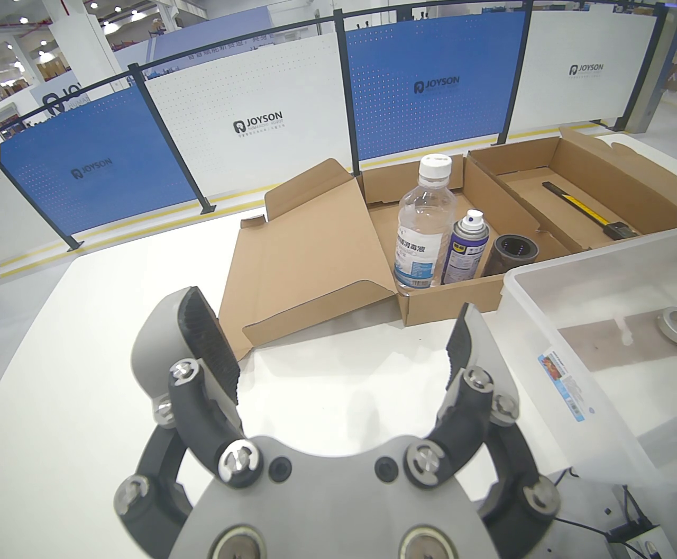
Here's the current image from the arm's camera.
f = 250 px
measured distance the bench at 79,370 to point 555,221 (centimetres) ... 83
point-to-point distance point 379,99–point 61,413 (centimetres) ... 255
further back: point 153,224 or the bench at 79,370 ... point 153,224
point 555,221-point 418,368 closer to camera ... point 418,368
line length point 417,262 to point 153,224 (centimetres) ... 284
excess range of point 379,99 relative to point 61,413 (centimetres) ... 169
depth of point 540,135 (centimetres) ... 229
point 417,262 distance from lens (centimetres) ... 31
